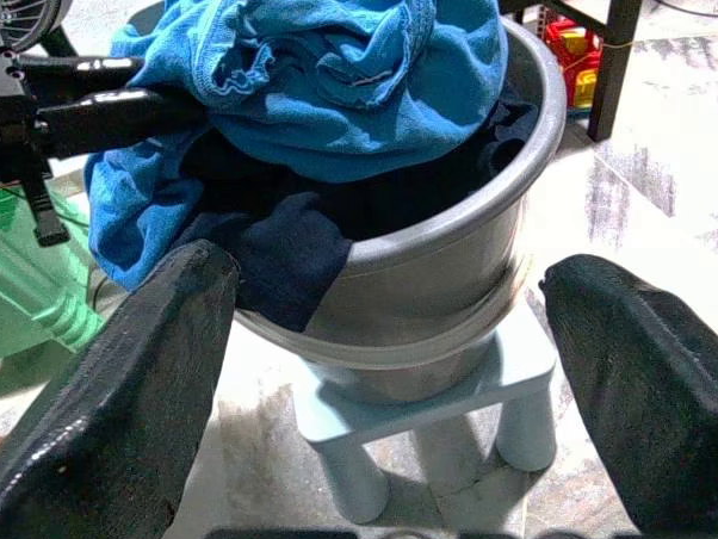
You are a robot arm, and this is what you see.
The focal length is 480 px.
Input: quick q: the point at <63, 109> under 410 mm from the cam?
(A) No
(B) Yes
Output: (B)
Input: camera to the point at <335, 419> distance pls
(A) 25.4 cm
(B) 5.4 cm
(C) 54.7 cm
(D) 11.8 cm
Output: (C)
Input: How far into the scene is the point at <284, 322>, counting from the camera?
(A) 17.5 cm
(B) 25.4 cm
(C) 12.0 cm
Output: (B)
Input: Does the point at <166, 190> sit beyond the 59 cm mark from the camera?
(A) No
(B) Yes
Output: (A)
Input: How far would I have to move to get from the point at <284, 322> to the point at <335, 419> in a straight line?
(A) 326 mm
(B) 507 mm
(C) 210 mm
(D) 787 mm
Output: (A)
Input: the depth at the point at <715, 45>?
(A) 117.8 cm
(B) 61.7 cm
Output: (A)
